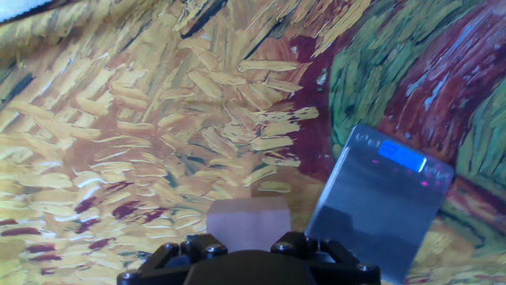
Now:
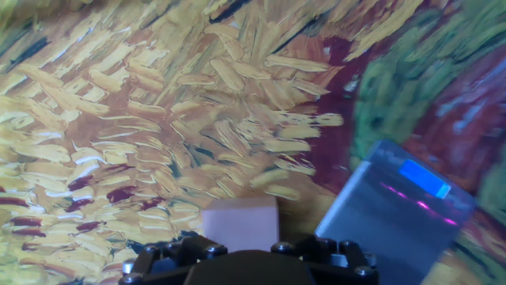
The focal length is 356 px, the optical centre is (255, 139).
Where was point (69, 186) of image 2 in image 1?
[76, 209]
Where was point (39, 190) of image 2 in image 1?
[49, 217]
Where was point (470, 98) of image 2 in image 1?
[433, 75]
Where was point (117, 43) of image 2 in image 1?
[98, 70]
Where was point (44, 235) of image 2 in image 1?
[60, 258]
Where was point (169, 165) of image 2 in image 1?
[165, 177]
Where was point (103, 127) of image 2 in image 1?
[98, 149]
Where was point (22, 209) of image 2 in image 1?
[35, 237]
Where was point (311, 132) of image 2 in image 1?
[291, 127]
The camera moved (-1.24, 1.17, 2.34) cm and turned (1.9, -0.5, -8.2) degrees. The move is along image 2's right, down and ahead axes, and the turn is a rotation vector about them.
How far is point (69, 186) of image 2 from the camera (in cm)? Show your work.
Same point in image 1: (76, 209)
Lens distortion: small
Corrected for the turn = (76, 209) rotated by (-1.9, 0.5, 8.2) degrees = (70, 195)
Parallax in y = 195 - 186 = 9 px, too small to triangulate
Depth ≈ 33.0 cm
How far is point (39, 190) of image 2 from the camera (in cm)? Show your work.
Same point in image 1: (49, 217)
Lens distortion: small
Corrected for the turn = (49, 217) rotated by (-1.9, 0.5, 8.2) degrees = (42, 199)
Parallax in y = 199 - 190 = 9 px, too small to triangulate
Depth ≈ 33.0 cm
